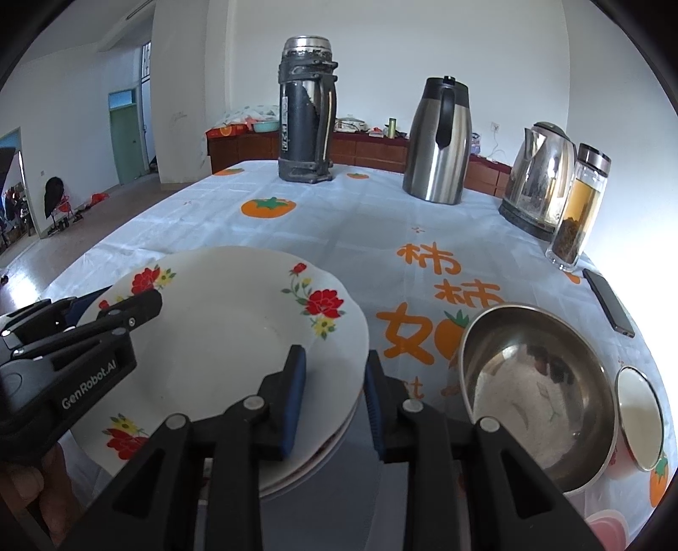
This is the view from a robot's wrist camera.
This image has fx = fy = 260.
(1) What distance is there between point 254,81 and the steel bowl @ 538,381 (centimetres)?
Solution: Best guess: 318.8 cm.
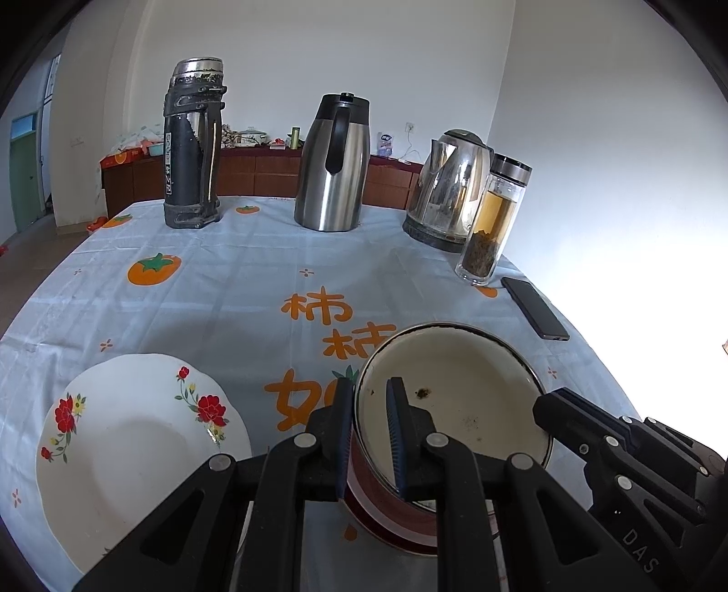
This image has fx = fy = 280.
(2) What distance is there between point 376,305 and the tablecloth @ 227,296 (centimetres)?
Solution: Best guess: 18.1 cm.
